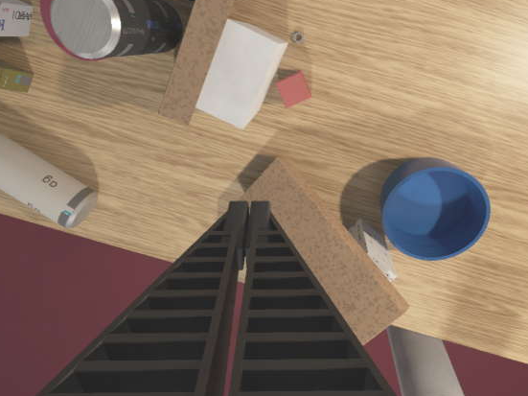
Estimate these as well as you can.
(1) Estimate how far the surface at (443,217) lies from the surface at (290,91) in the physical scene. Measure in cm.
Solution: 23.5
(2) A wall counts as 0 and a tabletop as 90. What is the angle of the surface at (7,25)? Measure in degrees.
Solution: 0
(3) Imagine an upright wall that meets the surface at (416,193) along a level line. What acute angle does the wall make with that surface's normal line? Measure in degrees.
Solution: 0
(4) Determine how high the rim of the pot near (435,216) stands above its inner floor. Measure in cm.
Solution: 4.3
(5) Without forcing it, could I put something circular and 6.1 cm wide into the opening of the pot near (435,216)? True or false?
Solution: true
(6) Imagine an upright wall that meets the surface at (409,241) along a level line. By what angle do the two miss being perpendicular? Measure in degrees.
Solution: 84
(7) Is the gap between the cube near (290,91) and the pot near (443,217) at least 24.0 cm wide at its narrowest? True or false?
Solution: false
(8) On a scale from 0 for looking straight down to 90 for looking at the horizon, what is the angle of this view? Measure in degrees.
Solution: 26
